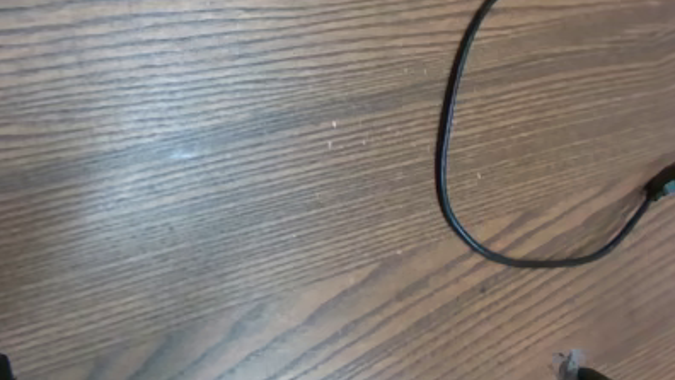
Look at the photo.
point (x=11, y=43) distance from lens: 228 millimeters
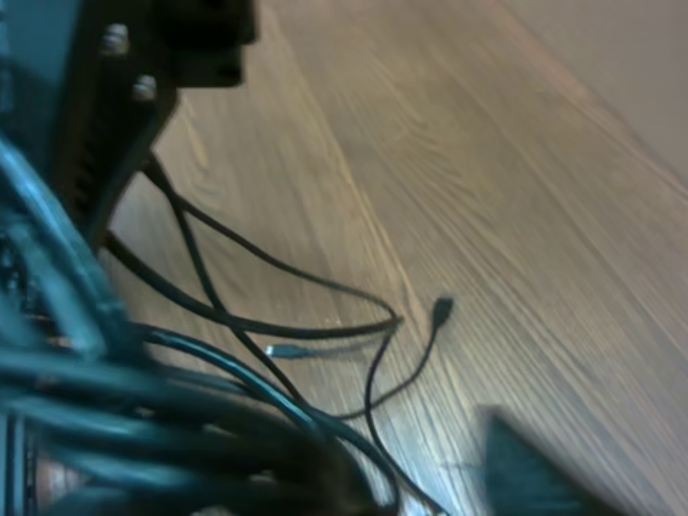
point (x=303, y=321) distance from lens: 461 millimeters
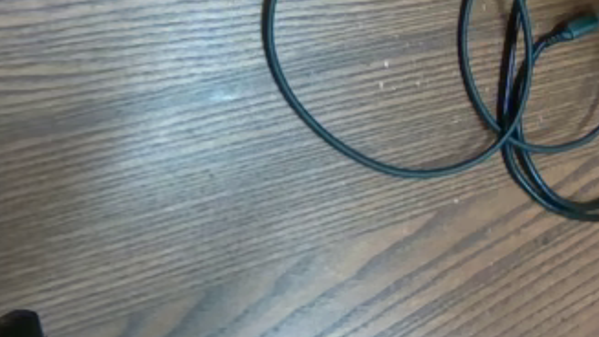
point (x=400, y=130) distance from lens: 295 millimeters
